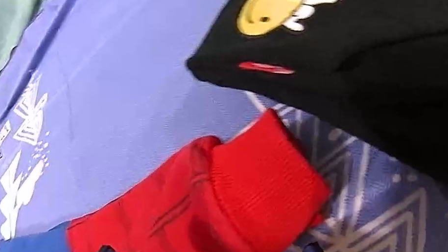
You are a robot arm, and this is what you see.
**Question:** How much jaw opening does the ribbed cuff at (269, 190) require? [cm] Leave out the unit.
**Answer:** 4.4

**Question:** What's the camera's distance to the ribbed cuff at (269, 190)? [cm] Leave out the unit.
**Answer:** 13.6

